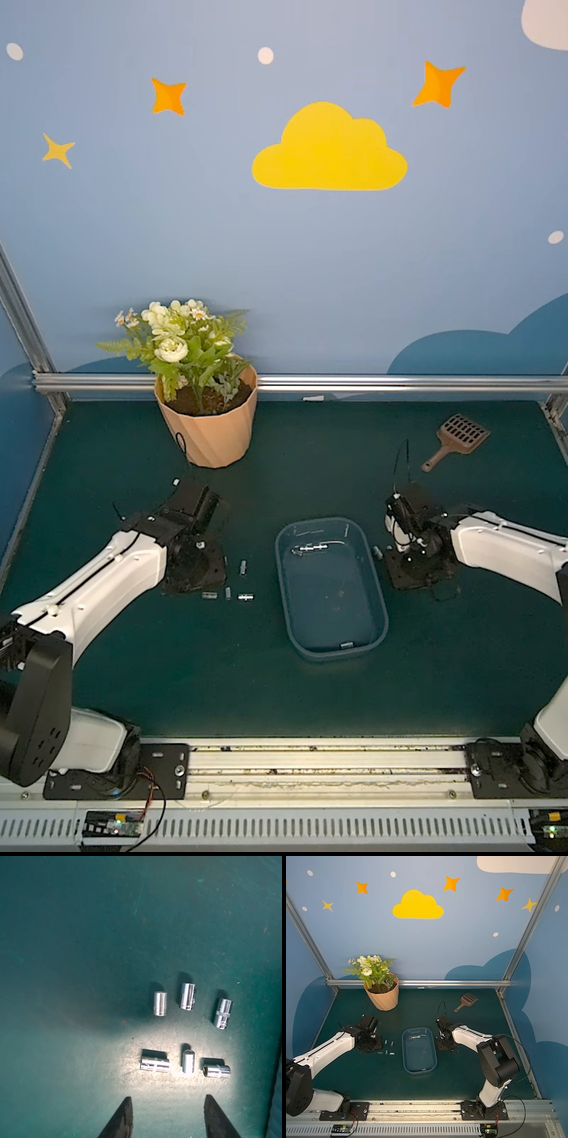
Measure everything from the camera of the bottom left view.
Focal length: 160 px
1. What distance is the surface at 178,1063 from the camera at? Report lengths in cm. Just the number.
14.8
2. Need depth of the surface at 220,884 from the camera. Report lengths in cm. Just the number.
12.0
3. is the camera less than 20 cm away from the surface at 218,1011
Yes
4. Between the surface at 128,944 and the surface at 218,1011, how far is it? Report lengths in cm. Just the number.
9.4
